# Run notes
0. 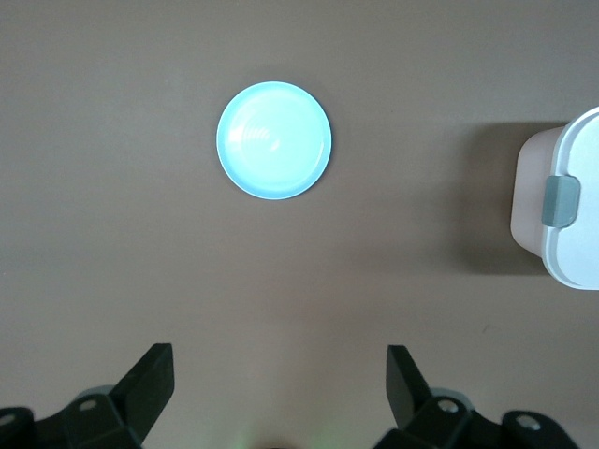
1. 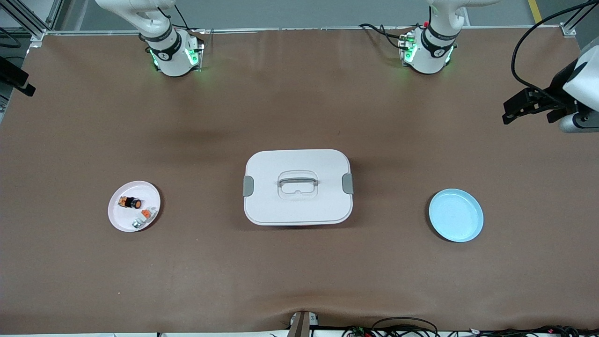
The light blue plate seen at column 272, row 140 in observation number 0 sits 593 millimetres from the camera.
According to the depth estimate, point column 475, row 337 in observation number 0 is 660 millimetres from the camera.
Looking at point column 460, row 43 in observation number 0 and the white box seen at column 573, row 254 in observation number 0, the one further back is point column 460, row 43 in observation number 0.
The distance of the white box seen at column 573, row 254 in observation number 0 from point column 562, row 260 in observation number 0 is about 16 millimetres.
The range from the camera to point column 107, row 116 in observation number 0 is 598 millimetres.
